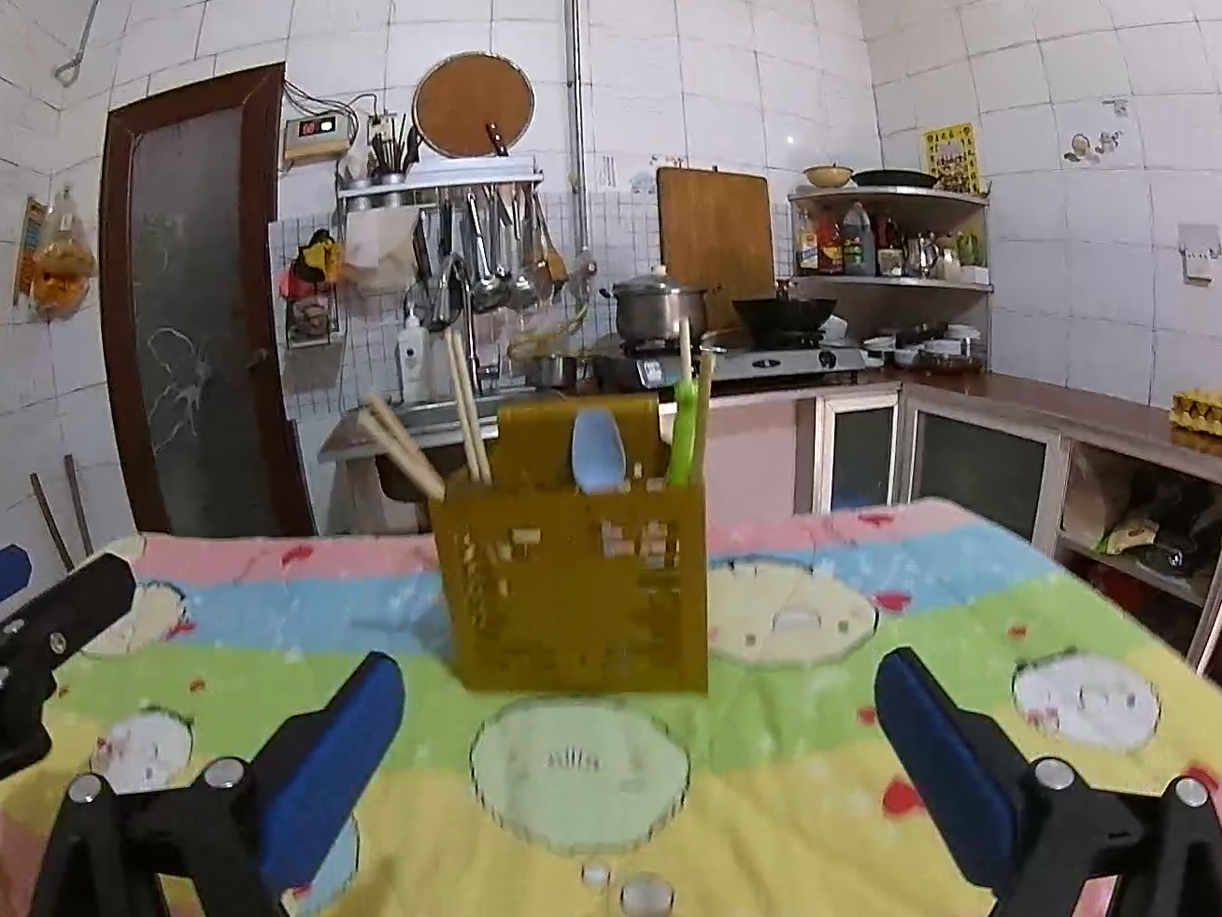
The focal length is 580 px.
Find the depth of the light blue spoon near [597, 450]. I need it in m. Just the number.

0.362

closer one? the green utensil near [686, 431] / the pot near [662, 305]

green utensil

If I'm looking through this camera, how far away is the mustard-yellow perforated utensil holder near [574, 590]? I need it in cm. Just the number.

31.3

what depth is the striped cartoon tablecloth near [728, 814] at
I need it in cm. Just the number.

23.2

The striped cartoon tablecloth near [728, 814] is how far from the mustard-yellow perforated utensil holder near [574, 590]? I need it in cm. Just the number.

14.5

